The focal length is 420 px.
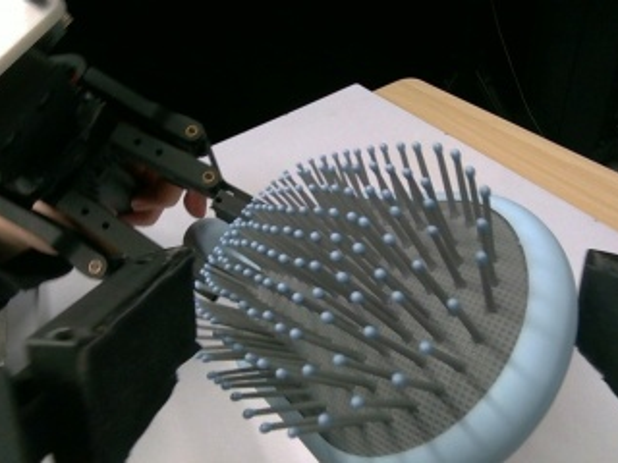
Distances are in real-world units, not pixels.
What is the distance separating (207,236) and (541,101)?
1.434m

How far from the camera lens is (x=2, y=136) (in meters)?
0.158

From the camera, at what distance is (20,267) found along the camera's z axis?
0.837 feet

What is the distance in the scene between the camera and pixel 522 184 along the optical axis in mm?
406

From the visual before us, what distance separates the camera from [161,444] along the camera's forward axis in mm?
301

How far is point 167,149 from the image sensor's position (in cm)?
18.6

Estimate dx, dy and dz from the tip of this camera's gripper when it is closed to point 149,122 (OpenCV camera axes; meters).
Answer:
(-0.088, -0.055, 0.080)

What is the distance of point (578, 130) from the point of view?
4.156 ft

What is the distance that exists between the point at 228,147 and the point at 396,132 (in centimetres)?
22.6

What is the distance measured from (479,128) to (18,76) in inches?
19.73

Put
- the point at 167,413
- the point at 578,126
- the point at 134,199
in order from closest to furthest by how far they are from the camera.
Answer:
the point at 134,199 < the point at 167,413 < the point at 578,126

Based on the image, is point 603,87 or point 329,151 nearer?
point 329,151

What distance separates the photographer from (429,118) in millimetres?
567

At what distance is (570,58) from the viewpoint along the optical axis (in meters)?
1.169

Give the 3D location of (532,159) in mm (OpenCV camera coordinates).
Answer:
(257, -84, 464)

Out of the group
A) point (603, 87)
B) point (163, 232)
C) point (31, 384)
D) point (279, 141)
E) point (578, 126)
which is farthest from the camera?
point (578, 126)

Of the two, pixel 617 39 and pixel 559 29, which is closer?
pixel 617 39

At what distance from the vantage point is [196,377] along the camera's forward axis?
0.333 meters

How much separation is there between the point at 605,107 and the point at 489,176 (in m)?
1.062

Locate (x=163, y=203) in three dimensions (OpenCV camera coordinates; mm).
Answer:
(-81, -16, 242)

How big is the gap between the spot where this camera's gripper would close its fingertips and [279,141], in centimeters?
46.9

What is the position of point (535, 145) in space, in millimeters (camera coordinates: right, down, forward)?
(271, -103, 479)

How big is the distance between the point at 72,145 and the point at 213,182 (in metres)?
0.057

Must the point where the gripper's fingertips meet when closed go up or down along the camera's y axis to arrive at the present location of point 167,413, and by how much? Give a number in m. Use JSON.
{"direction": "down", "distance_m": 0.127}

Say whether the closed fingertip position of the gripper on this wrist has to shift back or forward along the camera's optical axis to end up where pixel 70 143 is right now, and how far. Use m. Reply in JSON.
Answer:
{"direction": "forward", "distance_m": 0.068}

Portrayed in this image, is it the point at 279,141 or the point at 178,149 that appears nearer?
the point at 178,149
